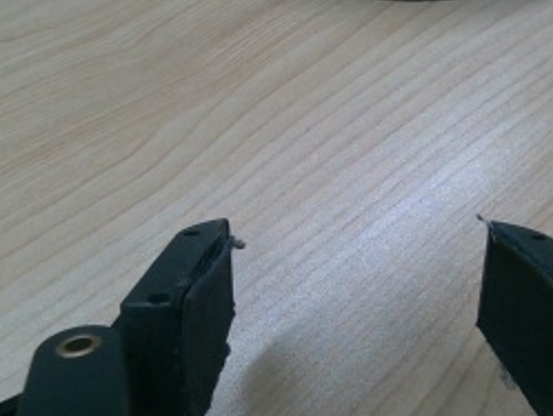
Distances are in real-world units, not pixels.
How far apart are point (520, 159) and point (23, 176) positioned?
0.513 feet

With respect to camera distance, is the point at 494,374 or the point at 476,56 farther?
the point at 476,56

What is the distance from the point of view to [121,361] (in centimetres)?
6.3

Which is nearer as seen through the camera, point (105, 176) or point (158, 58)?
point (105, 176)

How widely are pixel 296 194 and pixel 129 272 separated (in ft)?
0.17

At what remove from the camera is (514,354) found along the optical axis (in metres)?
0.08

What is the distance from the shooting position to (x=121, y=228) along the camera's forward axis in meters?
0.14

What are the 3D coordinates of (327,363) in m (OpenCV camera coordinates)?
(0.012, 0.037, 0.114)

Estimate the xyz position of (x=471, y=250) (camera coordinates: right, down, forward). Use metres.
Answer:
(0.052, 0.011, 0.125)

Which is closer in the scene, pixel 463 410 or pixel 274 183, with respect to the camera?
pixel 463 410

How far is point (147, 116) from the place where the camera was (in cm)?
17.1

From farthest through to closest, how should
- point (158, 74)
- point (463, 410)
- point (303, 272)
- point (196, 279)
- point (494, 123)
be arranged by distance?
point (158, 74) → point (494, 123) → point (303, 272) → point (463, 410) → point (196, 279)

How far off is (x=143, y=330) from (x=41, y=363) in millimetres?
13

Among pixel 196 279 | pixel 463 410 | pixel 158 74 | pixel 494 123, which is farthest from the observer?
pixel 158 74

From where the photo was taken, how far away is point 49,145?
0.17 metres

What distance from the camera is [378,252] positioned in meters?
0.13

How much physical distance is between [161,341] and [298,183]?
0.274ft

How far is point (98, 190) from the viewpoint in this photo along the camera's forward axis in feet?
0.51

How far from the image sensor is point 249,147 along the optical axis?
157 mm

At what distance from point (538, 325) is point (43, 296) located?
0.12m

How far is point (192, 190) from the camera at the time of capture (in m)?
0.15

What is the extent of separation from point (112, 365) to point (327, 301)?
0.07 m

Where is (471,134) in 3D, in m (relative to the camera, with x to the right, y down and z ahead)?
(0.061, -0.023, 0.148)
